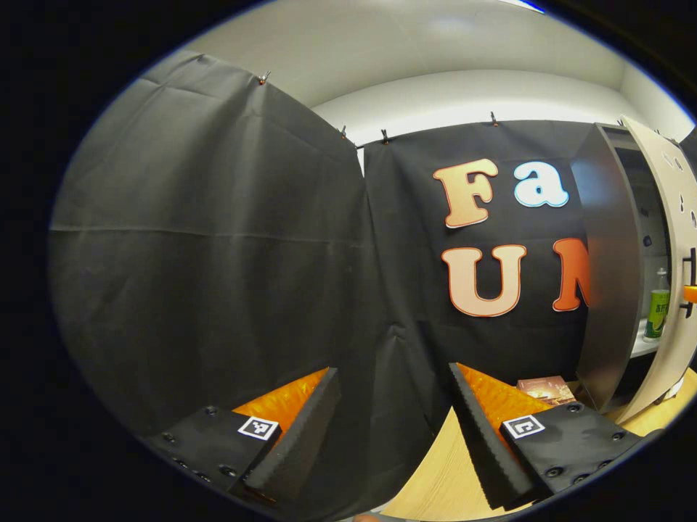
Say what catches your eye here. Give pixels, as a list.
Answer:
- cabinet door [679, 280]
- desk [437, 471]

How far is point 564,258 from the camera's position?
578mm

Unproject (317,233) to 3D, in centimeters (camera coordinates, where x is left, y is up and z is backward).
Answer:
(9.5, 9.2, -69.2)

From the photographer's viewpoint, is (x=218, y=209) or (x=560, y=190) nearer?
(x=218, y=209)

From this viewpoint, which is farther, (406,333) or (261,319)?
(406,333)

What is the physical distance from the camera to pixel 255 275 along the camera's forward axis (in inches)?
19.08

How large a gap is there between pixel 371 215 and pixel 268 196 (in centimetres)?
56.7

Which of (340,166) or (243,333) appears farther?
(340,166)

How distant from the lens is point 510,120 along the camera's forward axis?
0.70m

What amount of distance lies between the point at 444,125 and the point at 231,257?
1.13m

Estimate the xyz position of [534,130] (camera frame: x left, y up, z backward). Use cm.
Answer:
(-79.6, 69.6, -63.1)

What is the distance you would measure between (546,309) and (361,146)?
1.24m

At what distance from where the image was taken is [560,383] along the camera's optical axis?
40.2 centimetres

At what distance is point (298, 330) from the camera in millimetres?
550

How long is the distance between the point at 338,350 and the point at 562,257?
87.9cm

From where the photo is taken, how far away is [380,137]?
3.564ft

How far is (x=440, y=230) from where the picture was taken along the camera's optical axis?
908mm

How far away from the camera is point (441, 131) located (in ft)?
2.94
